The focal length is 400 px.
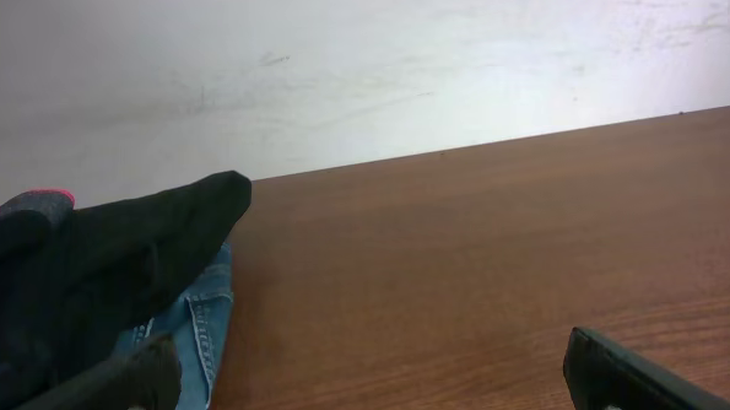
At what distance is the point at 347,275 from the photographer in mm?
392

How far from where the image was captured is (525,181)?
518 millimetres

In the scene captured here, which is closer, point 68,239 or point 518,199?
point 68,239

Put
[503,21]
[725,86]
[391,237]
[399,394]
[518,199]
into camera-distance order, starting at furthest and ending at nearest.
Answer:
[725,86] > [503,21] > [518,199] > [391,237] > [399,394]

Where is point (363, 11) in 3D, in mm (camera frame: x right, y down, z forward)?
(-1, -254, 526)

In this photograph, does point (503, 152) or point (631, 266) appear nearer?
point (631, 266)

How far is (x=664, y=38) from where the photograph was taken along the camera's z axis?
59.1cm

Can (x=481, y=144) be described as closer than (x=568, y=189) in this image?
No

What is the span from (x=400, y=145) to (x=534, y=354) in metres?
0.40

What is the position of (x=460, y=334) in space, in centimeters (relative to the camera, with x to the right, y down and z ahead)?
(7.6, 10.2, 31.2)

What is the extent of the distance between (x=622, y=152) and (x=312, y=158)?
452 mm

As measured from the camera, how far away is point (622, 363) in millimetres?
73

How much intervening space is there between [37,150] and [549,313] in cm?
67.0

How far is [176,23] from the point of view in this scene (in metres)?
0.51

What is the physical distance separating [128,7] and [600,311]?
60.7cm

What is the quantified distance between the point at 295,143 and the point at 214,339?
351mm

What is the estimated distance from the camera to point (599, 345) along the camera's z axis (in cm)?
8.1

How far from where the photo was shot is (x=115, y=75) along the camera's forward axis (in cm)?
52.6

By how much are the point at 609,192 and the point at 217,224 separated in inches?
17.41

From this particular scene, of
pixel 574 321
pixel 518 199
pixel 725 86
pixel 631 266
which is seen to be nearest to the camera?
pixel 574 321

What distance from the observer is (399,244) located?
42.8 cm

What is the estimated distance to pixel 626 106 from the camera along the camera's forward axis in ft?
2.09

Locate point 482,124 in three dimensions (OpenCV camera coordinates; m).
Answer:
(0.186, -0.126, 0.623)
